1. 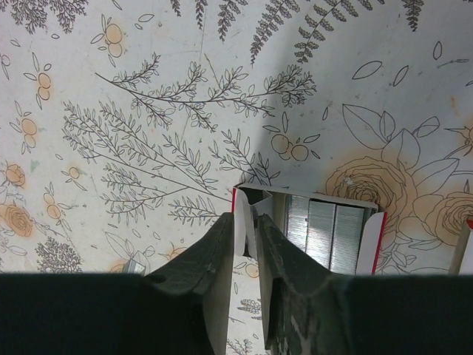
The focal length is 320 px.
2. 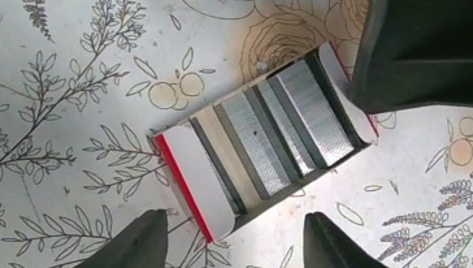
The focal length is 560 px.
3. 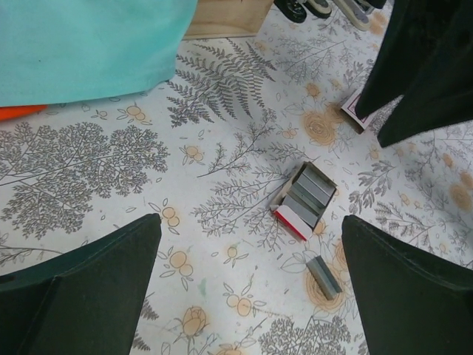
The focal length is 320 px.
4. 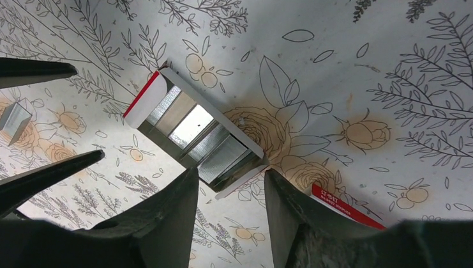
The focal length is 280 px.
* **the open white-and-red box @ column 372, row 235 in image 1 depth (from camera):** 14.6 cm
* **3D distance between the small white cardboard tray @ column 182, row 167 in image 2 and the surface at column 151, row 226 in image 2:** 4.7 cm
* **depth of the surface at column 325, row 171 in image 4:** 14.6 cm
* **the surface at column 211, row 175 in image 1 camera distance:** 17.4 cm
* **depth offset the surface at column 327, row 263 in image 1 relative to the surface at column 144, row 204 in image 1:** -3.9 cm
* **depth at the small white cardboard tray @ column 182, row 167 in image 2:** 17.4 cm
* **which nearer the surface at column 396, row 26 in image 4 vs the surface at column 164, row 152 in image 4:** The surface at column 396, row 26 in image 4
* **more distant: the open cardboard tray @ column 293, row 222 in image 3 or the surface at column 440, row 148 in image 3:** The surface at column 440, row 148 in image 3
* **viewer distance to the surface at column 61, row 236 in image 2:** 17.1 cm
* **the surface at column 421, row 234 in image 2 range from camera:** 20.9 cm
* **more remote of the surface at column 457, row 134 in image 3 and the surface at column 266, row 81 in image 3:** The surface at column 457, row 134 in image 3
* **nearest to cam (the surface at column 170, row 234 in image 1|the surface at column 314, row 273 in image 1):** The surface at column 314, row 273 in image 1
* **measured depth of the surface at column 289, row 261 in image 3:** 26.7 cm
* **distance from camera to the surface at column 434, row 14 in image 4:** 10.0 cm
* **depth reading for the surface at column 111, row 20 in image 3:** 25.6 cm
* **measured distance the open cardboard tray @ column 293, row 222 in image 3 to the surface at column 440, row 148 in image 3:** 29.3 cm
